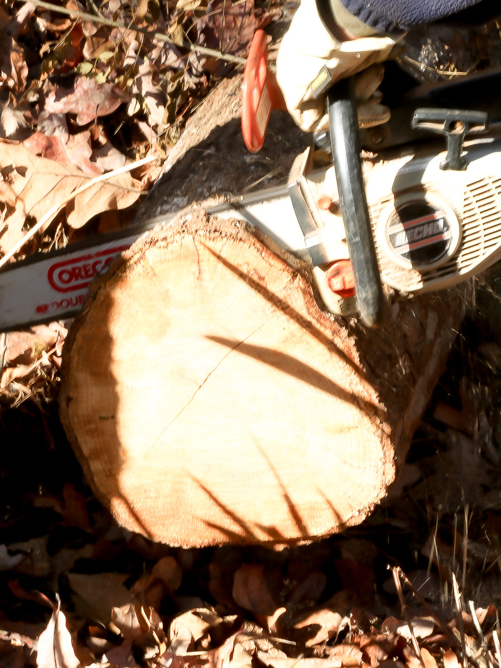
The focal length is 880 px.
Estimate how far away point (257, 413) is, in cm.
104.5
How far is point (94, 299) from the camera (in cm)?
104.2
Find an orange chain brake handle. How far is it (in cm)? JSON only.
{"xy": [258, 94], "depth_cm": 87.1}
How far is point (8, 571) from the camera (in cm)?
124.7
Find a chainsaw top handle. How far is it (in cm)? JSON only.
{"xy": [356, 203], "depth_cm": 84.1}
